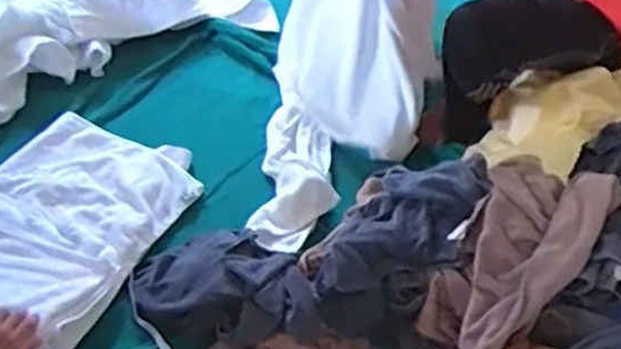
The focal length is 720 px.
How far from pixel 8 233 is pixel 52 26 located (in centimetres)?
57.9

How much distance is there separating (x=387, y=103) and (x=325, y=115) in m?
0.147

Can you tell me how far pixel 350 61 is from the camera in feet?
4.821

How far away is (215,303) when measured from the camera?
3.573 ft

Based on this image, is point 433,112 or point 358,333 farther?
point 433,112

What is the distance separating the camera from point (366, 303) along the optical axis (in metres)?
1.065

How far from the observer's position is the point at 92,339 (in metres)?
1.087

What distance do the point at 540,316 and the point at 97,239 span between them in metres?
0.715

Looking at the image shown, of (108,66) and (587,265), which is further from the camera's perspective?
(108,66)

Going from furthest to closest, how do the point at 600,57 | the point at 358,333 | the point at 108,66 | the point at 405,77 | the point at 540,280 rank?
the point at 108,66 > the point at 405,77 > the point at 600,57 > the point at 358,333 > the point at 540,280

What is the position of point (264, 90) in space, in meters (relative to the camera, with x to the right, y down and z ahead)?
(-0.105, -0.193, 1.638)

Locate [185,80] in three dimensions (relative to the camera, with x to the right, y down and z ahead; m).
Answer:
(-0.294, -0.220, 1.652)

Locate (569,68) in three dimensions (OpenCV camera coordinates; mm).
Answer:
(445, -185, 1276)

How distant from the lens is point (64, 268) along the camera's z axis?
117.1 cm

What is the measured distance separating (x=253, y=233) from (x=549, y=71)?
0.614m

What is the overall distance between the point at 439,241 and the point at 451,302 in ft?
0.289

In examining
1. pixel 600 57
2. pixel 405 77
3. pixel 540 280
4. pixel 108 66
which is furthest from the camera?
pixel 108 66

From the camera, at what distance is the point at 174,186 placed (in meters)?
1.343

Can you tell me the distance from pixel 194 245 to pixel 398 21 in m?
0.625

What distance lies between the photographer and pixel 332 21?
4.894ft

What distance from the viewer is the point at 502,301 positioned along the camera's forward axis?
974 millimetres

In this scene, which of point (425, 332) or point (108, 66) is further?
point (108, 66)

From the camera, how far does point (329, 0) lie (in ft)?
4.896
